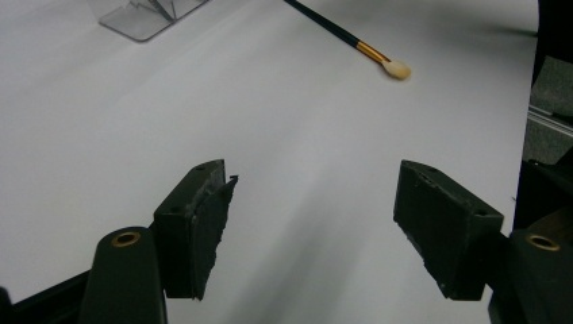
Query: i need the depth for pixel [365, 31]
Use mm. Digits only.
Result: 291
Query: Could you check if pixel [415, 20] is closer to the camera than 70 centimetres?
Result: Yes.
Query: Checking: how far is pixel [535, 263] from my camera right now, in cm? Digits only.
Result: 5.7
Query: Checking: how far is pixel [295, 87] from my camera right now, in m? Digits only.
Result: 0.241
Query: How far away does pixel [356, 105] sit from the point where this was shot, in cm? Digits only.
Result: 23.5
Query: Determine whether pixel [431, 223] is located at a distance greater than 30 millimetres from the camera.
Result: Yes.
